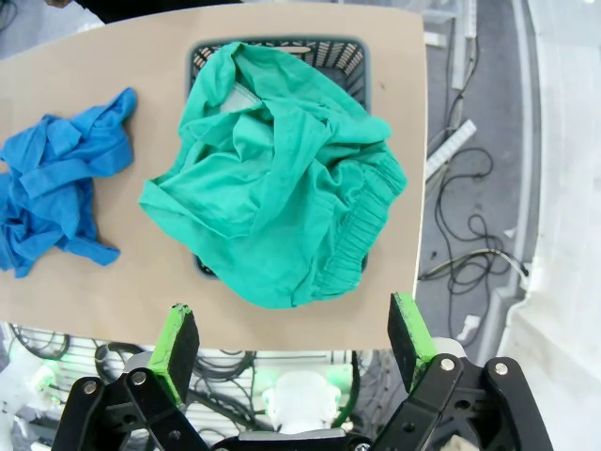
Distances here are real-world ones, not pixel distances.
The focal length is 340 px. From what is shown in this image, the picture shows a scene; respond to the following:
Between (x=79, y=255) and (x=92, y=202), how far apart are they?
0.312 ft

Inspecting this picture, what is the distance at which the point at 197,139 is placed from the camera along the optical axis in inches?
13.87

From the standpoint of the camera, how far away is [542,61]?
3.964 ft

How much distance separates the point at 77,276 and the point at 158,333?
193mm

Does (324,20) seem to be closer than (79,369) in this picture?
Yes

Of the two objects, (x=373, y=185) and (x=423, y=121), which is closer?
(x=373, y=185)

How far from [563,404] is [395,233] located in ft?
4.00

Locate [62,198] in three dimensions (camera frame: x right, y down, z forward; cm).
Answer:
(-37.2, -5.6, 44.4)

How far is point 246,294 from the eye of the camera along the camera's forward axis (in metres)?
0.38

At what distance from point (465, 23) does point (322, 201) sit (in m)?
1.50

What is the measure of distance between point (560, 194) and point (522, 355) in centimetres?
77.2

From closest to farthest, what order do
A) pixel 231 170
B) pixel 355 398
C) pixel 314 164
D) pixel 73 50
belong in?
pixel 314 164, pixel 231 170, pixel 73 50, pixel 355 398

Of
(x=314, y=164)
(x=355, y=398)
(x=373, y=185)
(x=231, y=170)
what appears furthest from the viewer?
(x=355, y=398)

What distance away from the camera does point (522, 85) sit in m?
1.32

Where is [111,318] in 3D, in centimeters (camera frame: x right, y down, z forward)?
(-36.3, 16.3, 57.6)

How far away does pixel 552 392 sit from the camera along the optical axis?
1048mm

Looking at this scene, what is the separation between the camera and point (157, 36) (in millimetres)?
461

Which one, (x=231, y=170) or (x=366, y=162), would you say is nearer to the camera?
(x=231, y=170)

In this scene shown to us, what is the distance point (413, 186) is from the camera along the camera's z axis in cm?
52.7

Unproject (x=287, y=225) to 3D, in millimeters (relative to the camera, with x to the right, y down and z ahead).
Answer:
(-12, -9, 320)

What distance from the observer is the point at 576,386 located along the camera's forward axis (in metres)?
0.92

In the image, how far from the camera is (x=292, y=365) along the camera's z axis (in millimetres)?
754

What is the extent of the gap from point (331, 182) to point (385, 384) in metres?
1.57
